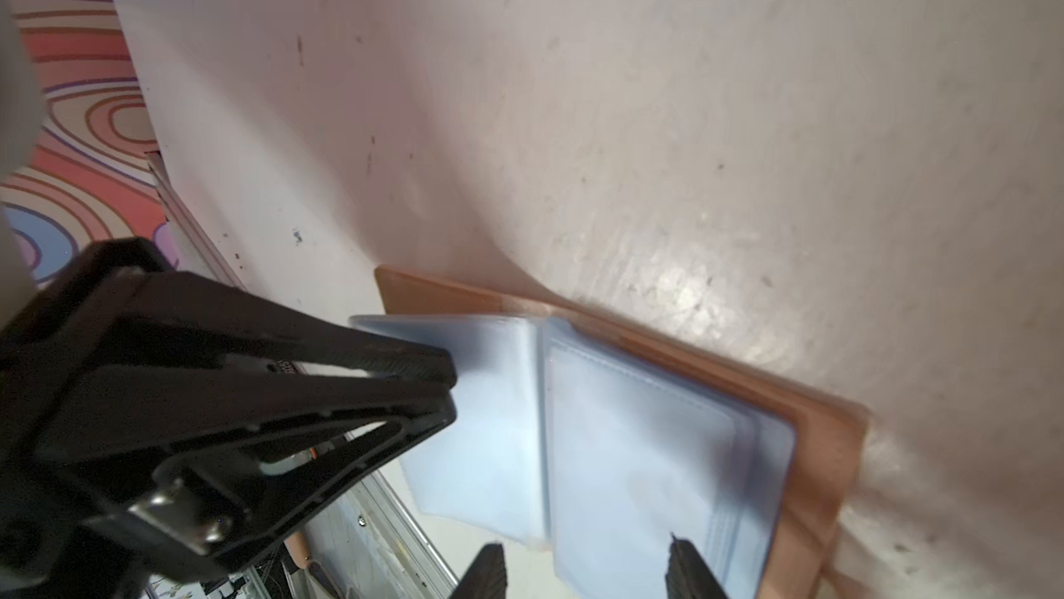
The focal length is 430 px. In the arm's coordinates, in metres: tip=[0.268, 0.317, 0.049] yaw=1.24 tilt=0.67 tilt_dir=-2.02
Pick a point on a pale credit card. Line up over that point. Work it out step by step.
Pale credit card: pixel (639, 464)
Going straight down, the gripper lands at: (670, 476)
Offset right in the picture: about -0.010 m
Offset up in the picture: about -0.001 m
Picture right, in the arm's axes = (cos(yaw), sin(yaw)) = (cos(1.24), sin(1.24)) = (0.325, 0.946)
Picture up, in the arm's axes = (-sin(yaw), cos(yaw)) = (-0.946, 0.325)
Move = offset right * picture right + offset up * picture up = -0.010 * (0.325, 0.946) + (-0.001) * (-0.946, 0.325) = (-0.002, -0.010) m
Target = tip + move = (0.268, 0.317) + (-0.002, -0.010) = (0.266, 0.307) m
Length of the move = sqrt((-0.002)^2 + (-0.010)^2) = 0.010 m
Lined up before moving (within 0.02 m)? 0.010 < 0.02, so yes
